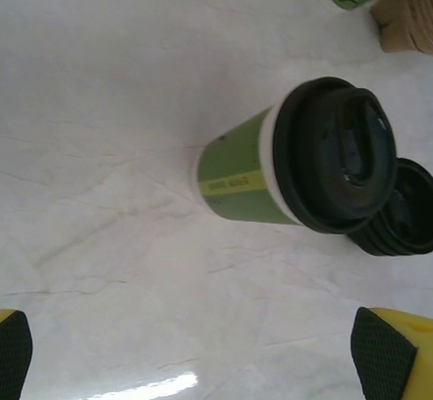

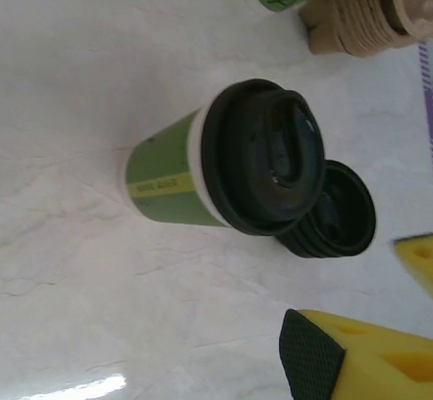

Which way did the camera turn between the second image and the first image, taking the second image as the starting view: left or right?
left
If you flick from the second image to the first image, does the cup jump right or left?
right
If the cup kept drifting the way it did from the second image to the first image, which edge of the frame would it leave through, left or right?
right
